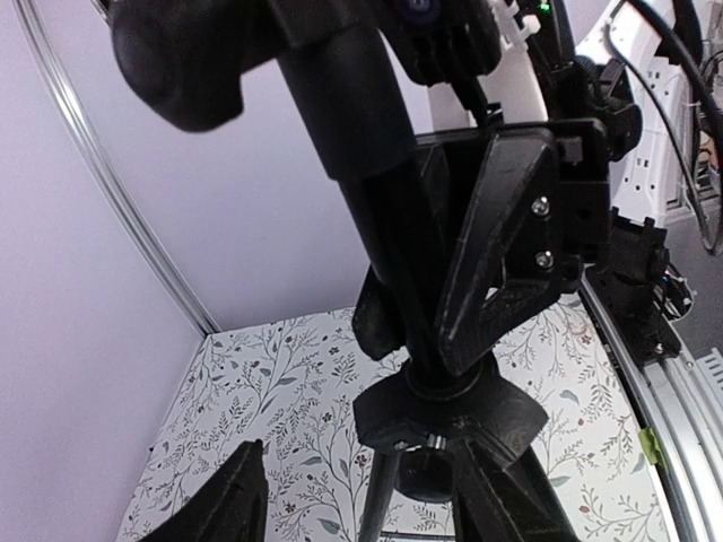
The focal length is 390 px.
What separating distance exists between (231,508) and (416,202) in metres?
0.079

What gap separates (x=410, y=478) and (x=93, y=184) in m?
0.734

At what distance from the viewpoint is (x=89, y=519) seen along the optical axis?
392mm

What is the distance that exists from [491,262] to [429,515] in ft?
1.173

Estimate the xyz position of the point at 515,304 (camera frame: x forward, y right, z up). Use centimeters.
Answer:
(11.9, 5.2, -1.3)

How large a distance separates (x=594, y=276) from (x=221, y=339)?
68.8cm

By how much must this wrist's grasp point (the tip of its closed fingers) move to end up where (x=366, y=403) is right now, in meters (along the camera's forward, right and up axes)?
(0.041, 0.003, 0.002)

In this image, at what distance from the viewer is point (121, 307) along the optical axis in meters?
0.603

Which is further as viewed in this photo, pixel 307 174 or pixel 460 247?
pixel 307 174

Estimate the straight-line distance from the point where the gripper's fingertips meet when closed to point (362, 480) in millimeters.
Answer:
368

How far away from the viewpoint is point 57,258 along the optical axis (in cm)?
48.7

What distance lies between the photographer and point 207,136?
1.884 ft

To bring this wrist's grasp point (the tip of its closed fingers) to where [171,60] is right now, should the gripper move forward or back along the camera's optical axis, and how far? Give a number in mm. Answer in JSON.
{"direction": "back", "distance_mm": 55}

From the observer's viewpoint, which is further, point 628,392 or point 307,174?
point 307,174

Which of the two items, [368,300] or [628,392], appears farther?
[628,392]

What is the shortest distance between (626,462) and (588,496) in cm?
5.5

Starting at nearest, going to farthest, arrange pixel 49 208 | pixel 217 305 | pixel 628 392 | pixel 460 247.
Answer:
pixel 460 247 → pixel 628 392 → pixel 49 208 → pixel 217 305

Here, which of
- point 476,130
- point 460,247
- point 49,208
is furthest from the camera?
point 49,208

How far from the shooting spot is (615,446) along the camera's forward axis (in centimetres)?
31.4

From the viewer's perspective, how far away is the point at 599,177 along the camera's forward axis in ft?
0.403

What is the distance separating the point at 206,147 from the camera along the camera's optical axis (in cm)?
58.5

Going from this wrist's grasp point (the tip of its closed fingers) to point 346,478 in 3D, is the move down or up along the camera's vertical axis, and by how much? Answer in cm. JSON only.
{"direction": "down", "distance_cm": 20.1}

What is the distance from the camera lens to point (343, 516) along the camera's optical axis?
0.370 meters

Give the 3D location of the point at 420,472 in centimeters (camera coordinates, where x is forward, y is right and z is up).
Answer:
(10.3, 1.9, -6.2)

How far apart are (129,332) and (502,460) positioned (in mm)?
682

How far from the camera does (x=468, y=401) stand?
113 millimetres

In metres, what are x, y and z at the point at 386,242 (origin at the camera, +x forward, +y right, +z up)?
(0.089, 0.007, 0.005)
